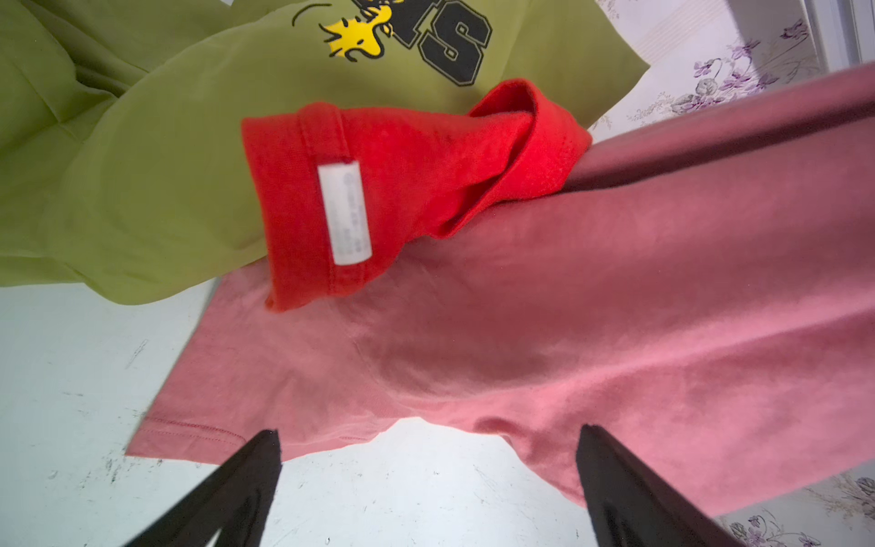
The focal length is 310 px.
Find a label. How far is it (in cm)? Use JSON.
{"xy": [338, 175], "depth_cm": 10.8}
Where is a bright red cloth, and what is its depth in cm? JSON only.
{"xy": [426, 167], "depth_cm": 12.0}
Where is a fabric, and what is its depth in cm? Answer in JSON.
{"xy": [144, 213], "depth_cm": 16.2}
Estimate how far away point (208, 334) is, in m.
0.235
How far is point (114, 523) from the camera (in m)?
0.190
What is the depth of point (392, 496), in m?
0.298
